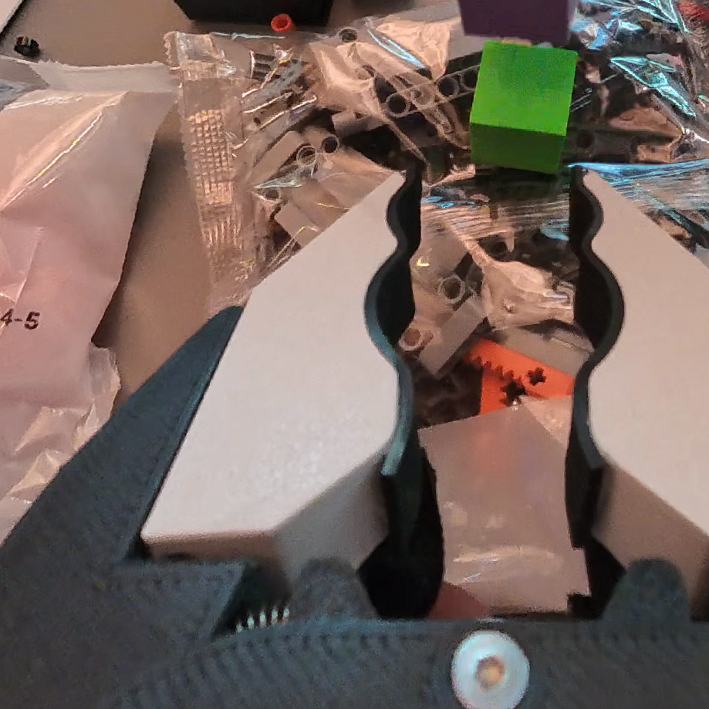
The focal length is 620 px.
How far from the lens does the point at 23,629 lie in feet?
0.23

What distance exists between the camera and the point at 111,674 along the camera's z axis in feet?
0.21

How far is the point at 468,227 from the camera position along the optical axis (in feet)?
0.52

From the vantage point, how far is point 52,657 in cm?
6.7

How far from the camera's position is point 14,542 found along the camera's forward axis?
7.7 cm

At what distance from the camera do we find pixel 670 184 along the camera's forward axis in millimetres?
151

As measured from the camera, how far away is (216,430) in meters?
0.08

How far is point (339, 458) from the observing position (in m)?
0.08
